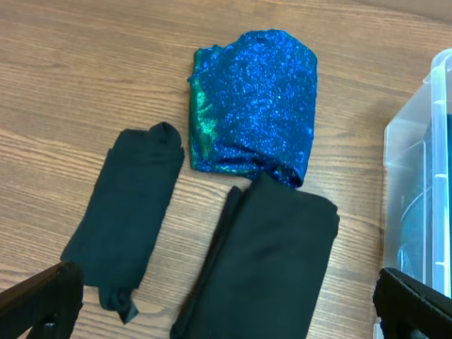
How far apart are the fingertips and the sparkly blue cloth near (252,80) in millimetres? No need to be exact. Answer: 317
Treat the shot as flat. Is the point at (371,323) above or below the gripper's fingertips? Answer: below
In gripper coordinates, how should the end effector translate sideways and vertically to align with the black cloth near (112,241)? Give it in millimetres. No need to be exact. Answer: 133 left and 156 down
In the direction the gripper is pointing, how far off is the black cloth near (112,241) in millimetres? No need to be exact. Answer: 209
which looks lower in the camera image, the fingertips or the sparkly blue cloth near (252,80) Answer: the fingertips
